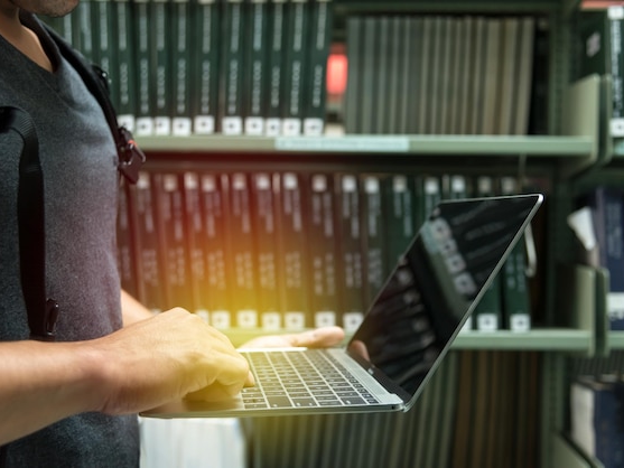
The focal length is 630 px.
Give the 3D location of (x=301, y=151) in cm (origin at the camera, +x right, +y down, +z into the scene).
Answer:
(-2, -18, 134)

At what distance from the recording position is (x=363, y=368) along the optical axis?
852mm

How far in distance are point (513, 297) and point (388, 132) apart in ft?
1.54

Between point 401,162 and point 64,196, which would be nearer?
point 64,196

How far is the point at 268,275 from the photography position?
140cm

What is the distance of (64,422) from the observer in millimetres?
651

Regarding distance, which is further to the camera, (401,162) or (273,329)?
(401,162)

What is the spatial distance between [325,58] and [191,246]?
52 centimetres

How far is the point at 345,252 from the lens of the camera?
140cm

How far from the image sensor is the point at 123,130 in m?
0.87

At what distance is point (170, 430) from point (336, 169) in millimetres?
757

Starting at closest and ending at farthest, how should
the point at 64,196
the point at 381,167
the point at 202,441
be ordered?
the point at 64,196
the point at 202,441
the point at 381,167

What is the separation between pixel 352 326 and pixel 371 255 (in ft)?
0.54

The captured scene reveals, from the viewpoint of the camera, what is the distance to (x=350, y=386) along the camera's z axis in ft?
2.36

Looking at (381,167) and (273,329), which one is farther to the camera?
(381,167)

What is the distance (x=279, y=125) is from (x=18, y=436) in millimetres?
1025

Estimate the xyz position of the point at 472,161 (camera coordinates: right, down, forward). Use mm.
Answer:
(416, -188, 1627)

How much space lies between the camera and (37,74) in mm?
681

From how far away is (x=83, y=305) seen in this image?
0.70m

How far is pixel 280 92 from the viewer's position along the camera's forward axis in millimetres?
1403

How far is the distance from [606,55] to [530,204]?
880 millimetres

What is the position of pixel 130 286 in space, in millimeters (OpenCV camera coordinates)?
(-409, 117, 1409)

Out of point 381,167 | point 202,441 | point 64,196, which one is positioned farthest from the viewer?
point 381,167
